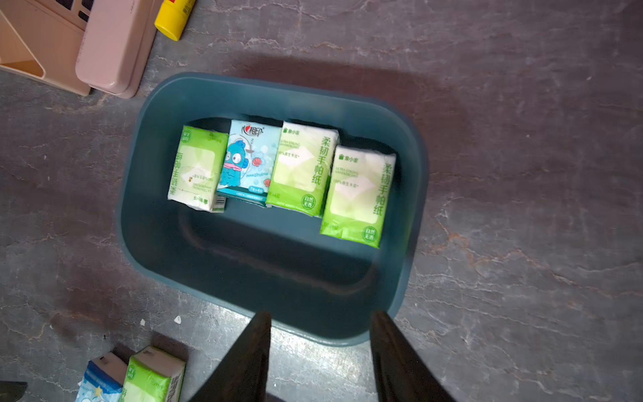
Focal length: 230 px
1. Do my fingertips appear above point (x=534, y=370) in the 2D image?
Yes.
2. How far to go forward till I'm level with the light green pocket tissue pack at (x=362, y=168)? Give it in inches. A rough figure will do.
Around 5 inches forward.
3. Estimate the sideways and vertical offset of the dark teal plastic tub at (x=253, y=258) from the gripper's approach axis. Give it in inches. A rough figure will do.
To center the dark teal plastic tub at (x=253, y=258) on the tool axis, the gripper moves 3 inches left and 3 inches down.
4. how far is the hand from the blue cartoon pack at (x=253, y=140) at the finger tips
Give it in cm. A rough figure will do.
I'd put it at 17 centimeters.
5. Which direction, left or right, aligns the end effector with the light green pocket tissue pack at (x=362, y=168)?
For the light green pocket tissue pack at (x=362, y=168), it's right.
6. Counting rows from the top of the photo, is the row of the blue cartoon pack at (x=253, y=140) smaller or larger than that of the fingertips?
The row number is smaller for the blue cartoon pack at (x=253, y=140).
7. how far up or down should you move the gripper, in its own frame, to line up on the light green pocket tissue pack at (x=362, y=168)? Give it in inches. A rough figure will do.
The up/down move of the end effector in its own frame that lines it up with the light green pocket tissue pack at (x=362, y=168) is 1 inch up.
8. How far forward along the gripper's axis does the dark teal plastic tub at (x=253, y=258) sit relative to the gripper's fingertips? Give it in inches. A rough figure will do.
Roughly 5 inches ahead of the tips.
